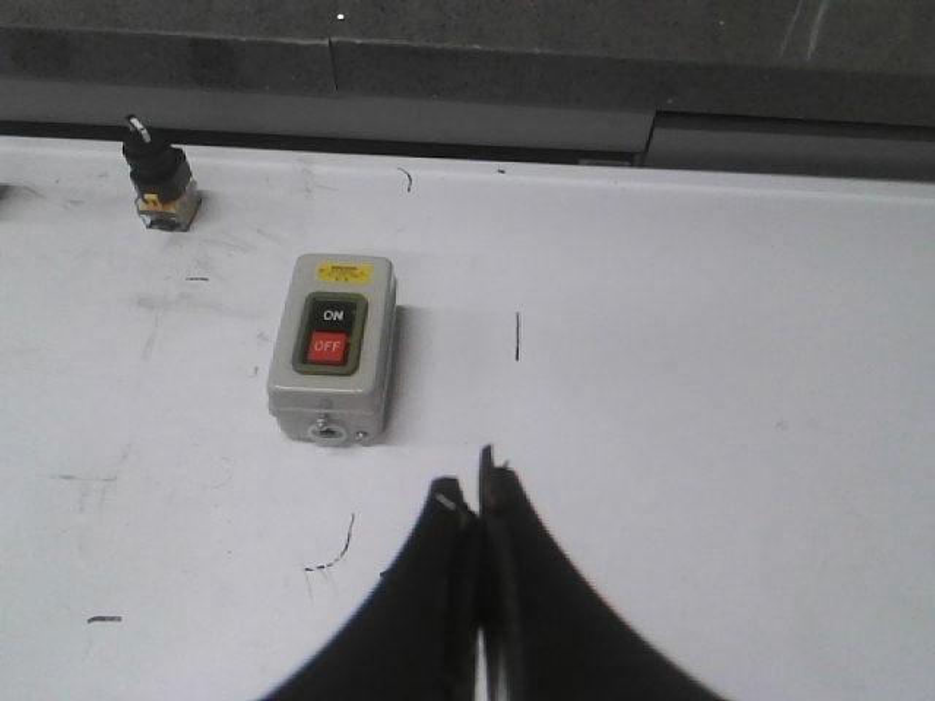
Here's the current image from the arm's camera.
Input: Is the arm lined up on the grey switch box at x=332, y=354, give or take 5 centimetres?
(A) No
(B) Yes
Output: A
Input: What is the forward (approach-axis) distance from the jaw tips to the grey switch box?
(A) 24 centimetres
(B) 12 centimetres
Output: A
